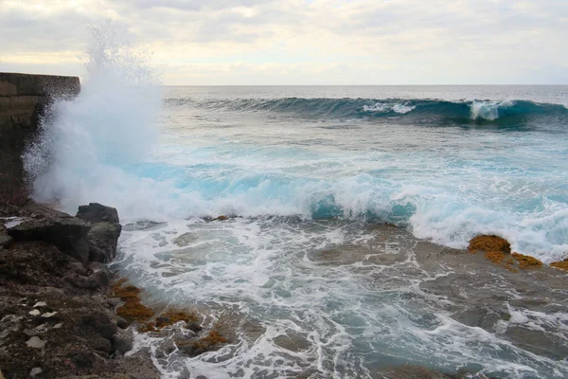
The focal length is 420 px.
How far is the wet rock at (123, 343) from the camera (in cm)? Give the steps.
Endpoints: (123, 329), (123, 354)
Physical size ≈ 24.1 cm
Size in pixels = 354 - 329 = 25 px
Depth = focal length · physical size / size in pixels = 420 · 24.1 / 25 = 404.9 cm
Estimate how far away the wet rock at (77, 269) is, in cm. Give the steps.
Endpoints: (68, 263), (87, 273)
Physical size ≈ 25.0 cm
Size in pixels = √((87 - 68)² + (273 - 263)²) = 21 px
Depth = focal length · physical size / size in pixels = 420 · 25.0 / 21 = 500.0 cm
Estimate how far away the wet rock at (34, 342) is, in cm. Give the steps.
Endpoints: (26, 341), (44, 345)
Physical size ≈ 14.6 cm
Size in pixels = √((44 - 26)² + (345 - 341)²) = 18 px
Depth = focal length · physical size / size in pixels = 420 · 14.6 / 18 = 340.7 cm
